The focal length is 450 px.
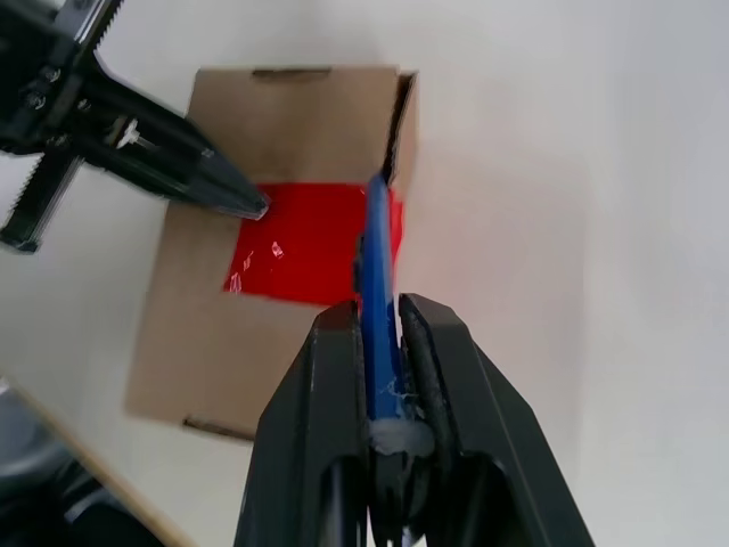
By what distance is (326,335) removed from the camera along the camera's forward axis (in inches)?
2.92

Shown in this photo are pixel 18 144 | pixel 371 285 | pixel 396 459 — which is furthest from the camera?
pixel 18 144

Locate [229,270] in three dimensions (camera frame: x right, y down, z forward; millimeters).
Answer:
(-45, 0, 165)

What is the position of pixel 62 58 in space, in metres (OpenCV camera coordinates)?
(-0.083, -0.060, 0.129)

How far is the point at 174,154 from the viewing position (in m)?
0.157

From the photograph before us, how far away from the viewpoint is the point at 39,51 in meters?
0.125

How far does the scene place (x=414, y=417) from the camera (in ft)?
0.211

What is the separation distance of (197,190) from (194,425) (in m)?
0.079

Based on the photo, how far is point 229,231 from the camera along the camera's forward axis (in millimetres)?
169

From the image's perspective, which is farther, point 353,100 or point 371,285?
point 353,100

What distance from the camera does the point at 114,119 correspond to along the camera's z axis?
0.158m

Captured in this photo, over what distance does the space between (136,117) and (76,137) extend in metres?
0.021

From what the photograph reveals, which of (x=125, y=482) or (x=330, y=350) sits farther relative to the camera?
(x=125, y=482)

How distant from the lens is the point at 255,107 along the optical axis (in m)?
0.177

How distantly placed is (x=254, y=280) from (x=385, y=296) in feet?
0.276

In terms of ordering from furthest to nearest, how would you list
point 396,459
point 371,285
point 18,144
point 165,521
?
point 165,521, point 18,144, point 371,285, point 396,459

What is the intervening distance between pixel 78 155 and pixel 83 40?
4.3 centimetres

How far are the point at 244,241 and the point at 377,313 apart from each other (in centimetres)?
9.6

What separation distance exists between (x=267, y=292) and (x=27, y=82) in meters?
0.091

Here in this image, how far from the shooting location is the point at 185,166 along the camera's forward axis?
15.6 centimetres

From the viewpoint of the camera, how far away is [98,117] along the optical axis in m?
0.156

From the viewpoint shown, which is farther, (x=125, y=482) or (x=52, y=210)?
(x=125, y=482)

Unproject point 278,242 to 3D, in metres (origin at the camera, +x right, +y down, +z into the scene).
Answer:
(-0.027, -0.010, 0.162)
